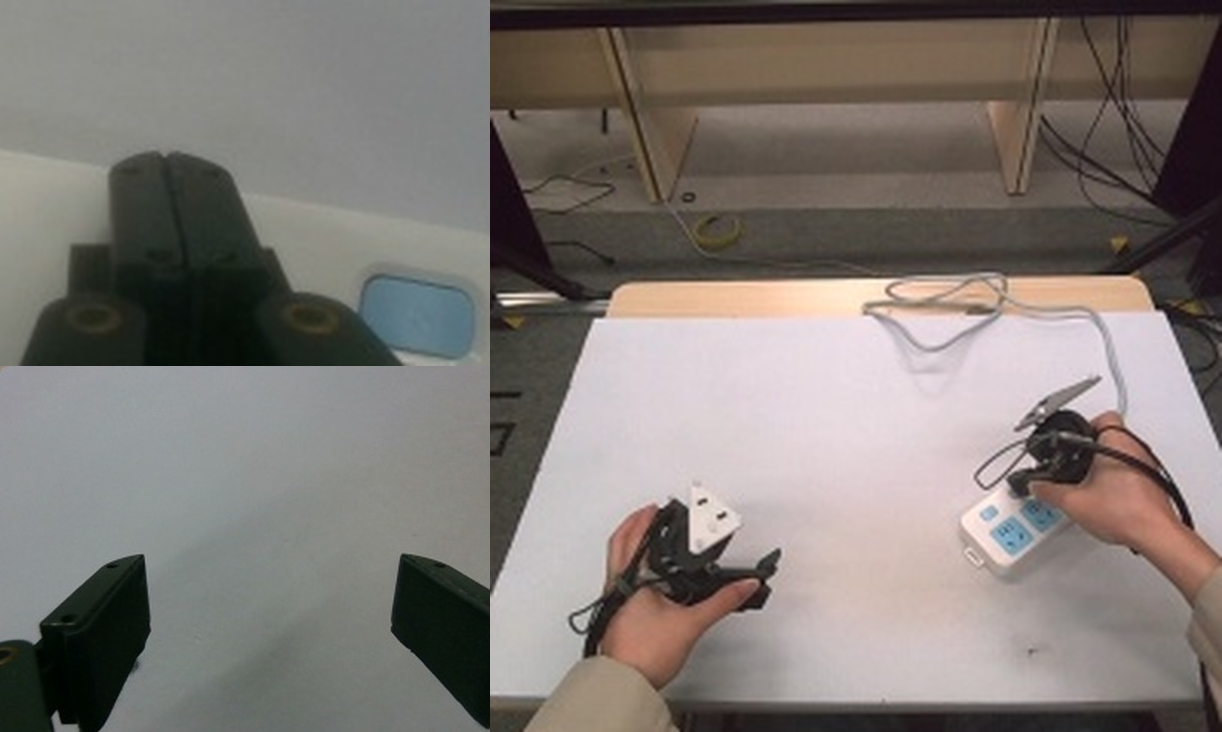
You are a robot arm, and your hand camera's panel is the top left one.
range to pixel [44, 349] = 2.5 inches.
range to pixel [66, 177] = 4.4 inches.
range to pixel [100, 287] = 3.2 inches.
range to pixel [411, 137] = 6.2 inches.
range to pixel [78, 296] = 2.9 inches.
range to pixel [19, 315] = 4.1 inches.
